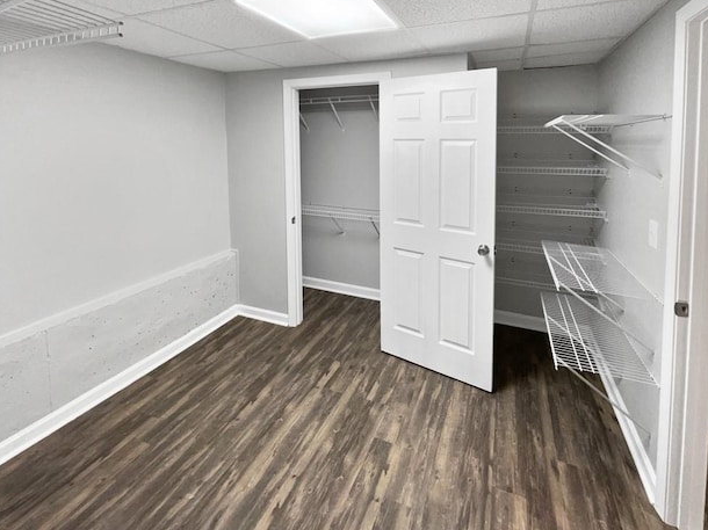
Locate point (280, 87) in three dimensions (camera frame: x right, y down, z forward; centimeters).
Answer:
(-57, -138, 377)

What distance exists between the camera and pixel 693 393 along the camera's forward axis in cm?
184

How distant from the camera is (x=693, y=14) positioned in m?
1.69

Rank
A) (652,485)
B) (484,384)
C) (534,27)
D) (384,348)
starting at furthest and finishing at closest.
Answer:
(384,348) > (484,384) > (534,27) > (652,485)

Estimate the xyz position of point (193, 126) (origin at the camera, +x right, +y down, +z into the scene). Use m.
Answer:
(-1.21, -1.04, 3.66)

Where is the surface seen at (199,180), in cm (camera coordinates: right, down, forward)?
(-121, -66, 376)

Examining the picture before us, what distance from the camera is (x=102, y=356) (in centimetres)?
293

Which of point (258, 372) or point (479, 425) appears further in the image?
point (258, 372)

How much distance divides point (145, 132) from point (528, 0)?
2416mm

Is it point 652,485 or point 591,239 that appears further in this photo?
point 591,239

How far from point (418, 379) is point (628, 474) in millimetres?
1290

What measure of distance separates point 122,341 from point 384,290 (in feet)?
5.84

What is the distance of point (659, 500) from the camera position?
6.45 ft

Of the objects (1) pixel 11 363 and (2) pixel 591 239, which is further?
(2) pixel 591 239

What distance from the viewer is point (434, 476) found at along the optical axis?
225cm

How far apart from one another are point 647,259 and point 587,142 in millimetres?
1713

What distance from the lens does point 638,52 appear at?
8.01 ft

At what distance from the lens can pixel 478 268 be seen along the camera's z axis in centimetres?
295

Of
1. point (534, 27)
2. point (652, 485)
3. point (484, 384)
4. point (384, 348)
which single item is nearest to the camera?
point (652, 485)

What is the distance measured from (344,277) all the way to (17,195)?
313 centimetres

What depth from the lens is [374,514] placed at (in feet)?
6.61

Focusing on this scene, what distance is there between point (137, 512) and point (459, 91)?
272 cm

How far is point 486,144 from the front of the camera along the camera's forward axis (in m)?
2.82
